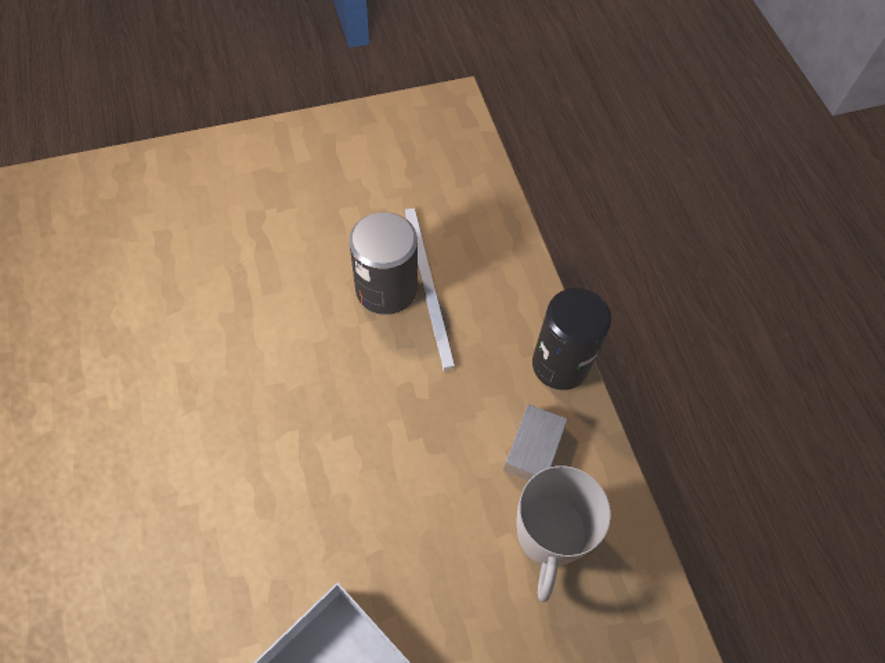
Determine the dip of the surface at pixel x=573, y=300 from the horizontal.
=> 0°.
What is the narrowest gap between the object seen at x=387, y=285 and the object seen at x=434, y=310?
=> 0.7 cm.
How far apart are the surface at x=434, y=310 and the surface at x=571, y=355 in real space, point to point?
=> 19.0 cm.
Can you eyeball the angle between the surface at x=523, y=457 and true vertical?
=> 90°.
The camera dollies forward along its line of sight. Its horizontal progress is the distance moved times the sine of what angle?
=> 28°.
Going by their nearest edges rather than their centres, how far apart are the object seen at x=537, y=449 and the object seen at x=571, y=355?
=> 3.8 cm.
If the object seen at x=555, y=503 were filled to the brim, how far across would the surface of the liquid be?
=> 8.4 cm.
